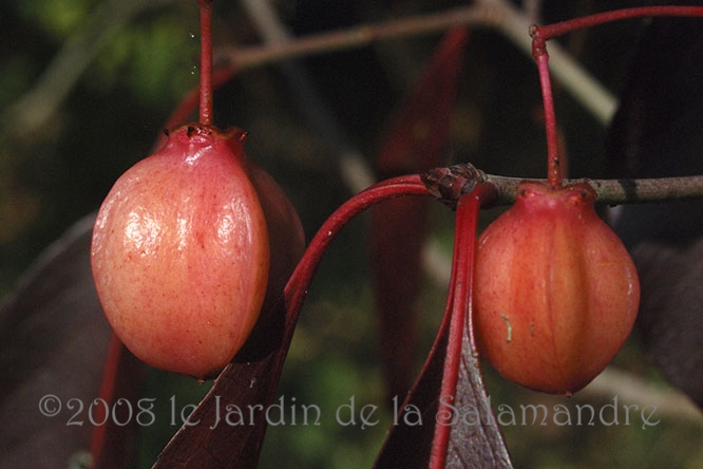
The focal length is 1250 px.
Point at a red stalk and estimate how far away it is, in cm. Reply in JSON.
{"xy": [336, 226], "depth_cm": 7.0}
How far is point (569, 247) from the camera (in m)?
0.065
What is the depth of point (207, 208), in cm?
6.5
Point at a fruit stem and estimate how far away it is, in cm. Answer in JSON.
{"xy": [549, 108], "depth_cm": 6.8}
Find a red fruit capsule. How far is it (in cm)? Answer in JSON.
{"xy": [184, 254], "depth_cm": 6.4}
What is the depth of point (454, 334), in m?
0.067
